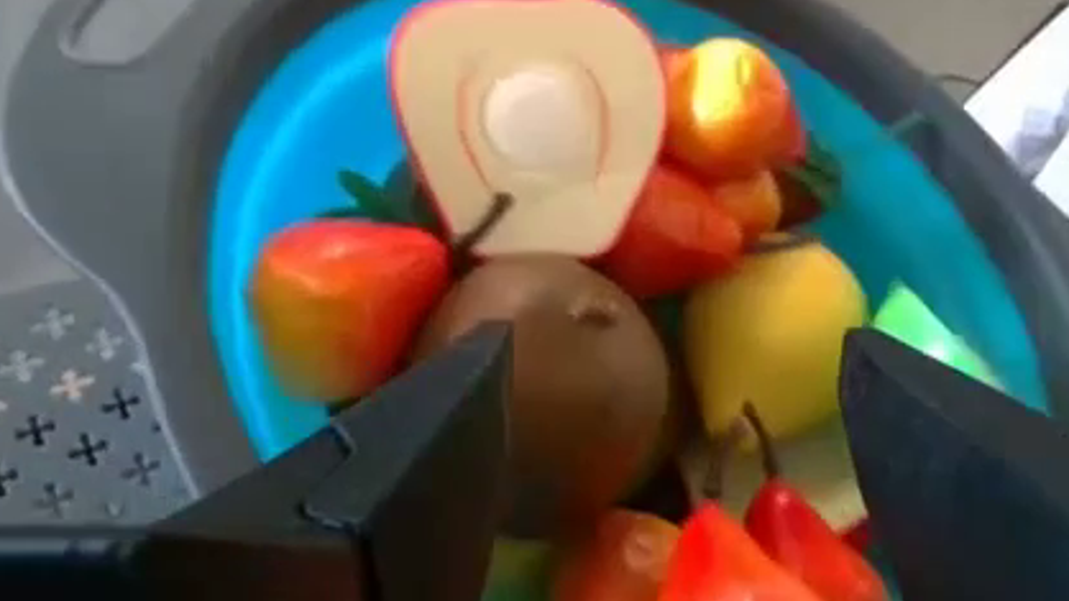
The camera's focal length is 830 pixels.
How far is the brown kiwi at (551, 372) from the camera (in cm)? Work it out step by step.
Actual span ≈ 4.8 cm
Opposite edges: (494, 259), (615, 499)
Apparent span = √((615 − 494)² + (499 − 259)²) = 269 px
Depth = focal length × actual span / apparent span = 830 × 4.8 / 269 = 14.8 cm
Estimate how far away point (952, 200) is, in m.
0.217
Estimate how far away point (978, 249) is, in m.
0.211
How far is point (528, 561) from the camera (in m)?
0.140
